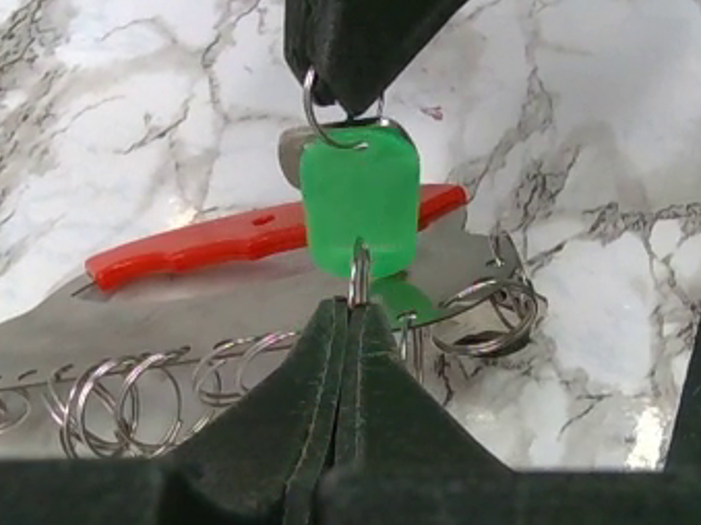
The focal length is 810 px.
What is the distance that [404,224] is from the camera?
151 mm

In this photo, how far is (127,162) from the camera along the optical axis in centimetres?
28.0

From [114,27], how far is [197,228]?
0.118m

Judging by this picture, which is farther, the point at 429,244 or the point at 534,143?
the point at 534,143

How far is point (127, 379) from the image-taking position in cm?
22.7

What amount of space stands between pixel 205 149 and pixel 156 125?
22 mm

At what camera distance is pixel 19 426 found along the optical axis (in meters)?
0.222

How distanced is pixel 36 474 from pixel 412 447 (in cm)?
5.3

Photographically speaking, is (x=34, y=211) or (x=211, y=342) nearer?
(x=211, y=342)

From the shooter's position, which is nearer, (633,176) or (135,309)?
(135,309)

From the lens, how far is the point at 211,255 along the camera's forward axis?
238 millimetres

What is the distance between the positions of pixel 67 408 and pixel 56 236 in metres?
0.064

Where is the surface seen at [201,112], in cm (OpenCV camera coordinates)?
(-5.4, -5.4, 29.3)

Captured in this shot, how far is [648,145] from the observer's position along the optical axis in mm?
290

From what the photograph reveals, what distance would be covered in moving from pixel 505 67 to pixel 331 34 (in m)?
0.198

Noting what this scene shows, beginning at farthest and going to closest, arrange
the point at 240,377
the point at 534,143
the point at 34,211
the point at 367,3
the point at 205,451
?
1. the point at 534,143
2. the point at 34,211
3. the point at 240,377
4. the point at 367,3
5. the point at 205,451

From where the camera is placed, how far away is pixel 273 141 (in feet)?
0.938

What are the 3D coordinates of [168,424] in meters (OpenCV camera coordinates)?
(-0.049, 0.044, 0.224)

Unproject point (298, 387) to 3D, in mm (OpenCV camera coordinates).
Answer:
(-6, 16, 103)

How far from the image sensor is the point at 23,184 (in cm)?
27.3

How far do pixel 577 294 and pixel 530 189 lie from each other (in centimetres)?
4.3

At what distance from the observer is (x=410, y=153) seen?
0.143 m

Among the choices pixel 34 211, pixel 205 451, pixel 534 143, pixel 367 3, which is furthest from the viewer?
pixel 534 143
